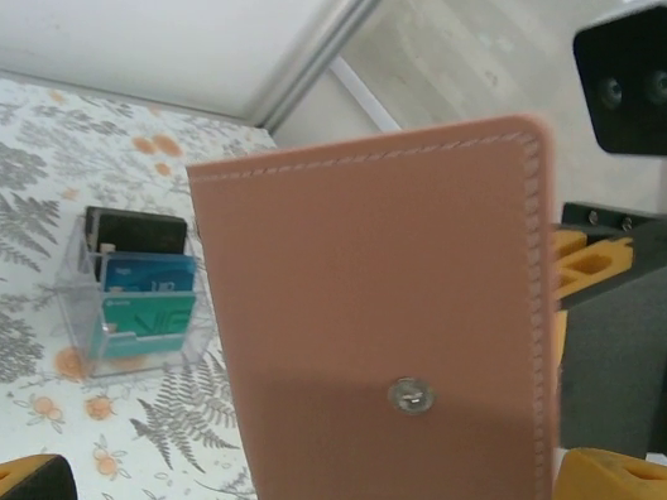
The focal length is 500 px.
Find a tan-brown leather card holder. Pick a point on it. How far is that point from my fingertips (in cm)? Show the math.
Where the fingertips would meet: pixel (313, 478), depth ≈ 9.3 cm
Tan-brown leather card holder: pixel (377, 261), depth ≈ 9.2 cm
Forward = object depth − fingertip depth = 9.2 − 9.3 = -0.1 cm
Right of the fingertips ≈ 1.2 cm
Down from the fingertips ≈ -4.1 cm
Straight-line distance = √(forward² + right² + down²) = √((-0.1)² + 1.2² + (-4.1)²) = 4.3 cm
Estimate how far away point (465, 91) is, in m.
0.747
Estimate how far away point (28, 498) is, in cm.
8.1
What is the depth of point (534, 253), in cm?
7.9
